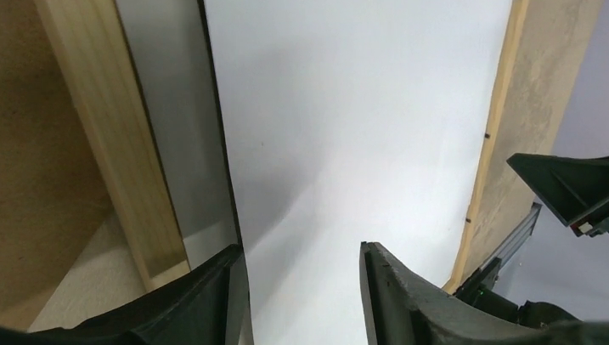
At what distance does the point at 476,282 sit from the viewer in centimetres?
55.2

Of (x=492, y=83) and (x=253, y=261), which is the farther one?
(x=492, y=83)

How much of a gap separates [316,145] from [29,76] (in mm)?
124

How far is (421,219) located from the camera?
331 millimetres

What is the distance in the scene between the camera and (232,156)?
162 mm

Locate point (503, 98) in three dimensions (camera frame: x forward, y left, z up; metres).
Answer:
(0.348, -0.195, 0.073)

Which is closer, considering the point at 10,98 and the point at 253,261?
the point at 10,98

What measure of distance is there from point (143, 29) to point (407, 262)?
0.299m

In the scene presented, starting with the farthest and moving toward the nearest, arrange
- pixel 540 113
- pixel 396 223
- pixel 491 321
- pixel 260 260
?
pixel 540 113, pixel 396 223, pixel 260 260, pixel 491 321

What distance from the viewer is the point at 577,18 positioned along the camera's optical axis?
1.507ft

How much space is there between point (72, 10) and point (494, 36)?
311 millimetres

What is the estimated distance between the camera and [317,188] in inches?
8.27

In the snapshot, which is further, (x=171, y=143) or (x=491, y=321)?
(x=171, y=143)

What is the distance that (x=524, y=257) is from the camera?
0.764 m

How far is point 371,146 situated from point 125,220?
151 mm

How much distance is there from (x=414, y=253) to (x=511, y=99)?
0.204 meters

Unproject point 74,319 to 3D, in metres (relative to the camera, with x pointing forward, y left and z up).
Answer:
(0.140, 0.088, -0.056)

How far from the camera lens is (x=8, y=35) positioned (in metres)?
0.103

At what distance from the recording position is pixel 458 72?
0.282 meters

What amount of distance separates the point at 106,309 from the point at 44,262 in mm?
34

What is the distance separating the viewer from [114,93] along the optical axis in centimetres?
11.8

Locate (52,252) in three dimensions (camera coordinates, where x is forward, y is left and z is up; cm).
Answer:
(12.8, 8.6, -2.8)

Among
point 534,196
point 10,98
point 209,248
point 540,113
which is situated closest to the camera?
point 10,98
